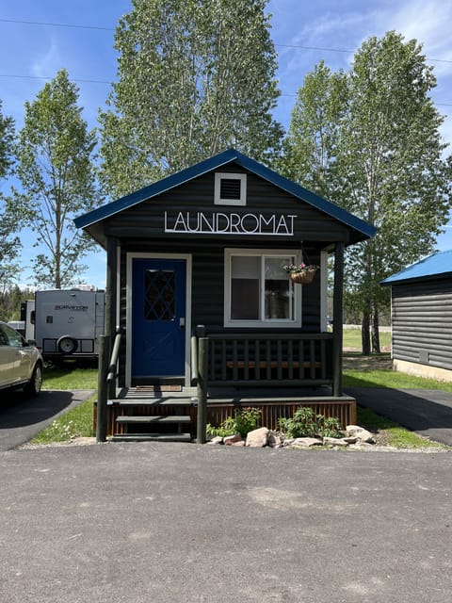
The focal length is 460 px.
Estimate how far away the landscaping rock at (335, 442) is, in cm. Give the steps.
Edges: (322, 441), (349, 443)
Physical size ≈ 38.6 cm
Apparent size = √((349 - 322)² + (443 - 441)²) = 27 px
Depth = focal length × physical size / apparent size = 460 × 38.6 / 27 = 657.6 cm
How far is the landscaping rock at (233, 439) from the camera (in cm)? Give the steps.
Edges: (222, 442), (241, 437)
Physical size ≈ 26.9 cm
Apparent size = √((241 - 222)² + (442 - 437)²) = 20 px
Depth = focal length × physical size / apparent size = 460 × 26.9 / 20 = 618.7 cm
